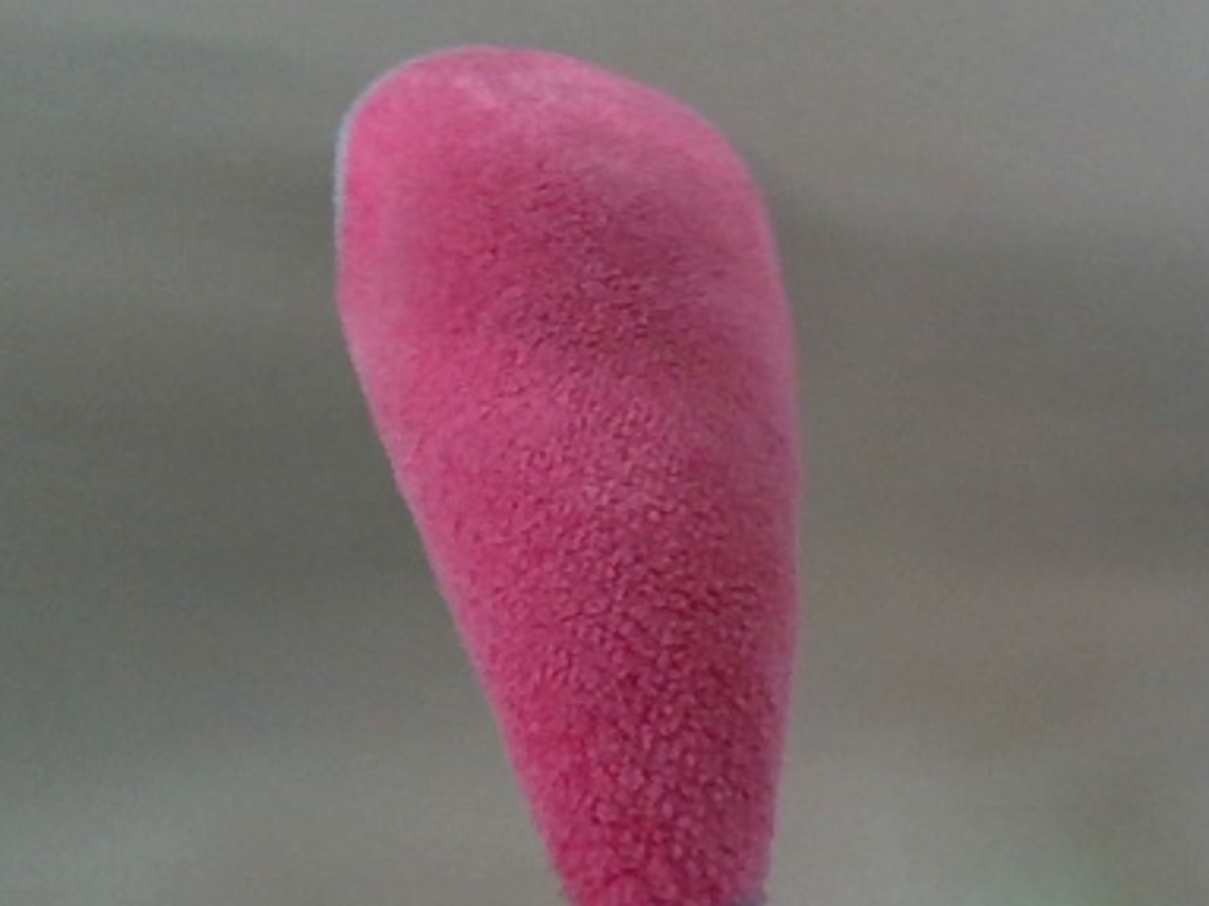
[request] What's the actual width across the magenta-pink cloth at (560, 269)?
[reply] 49 millimeters.
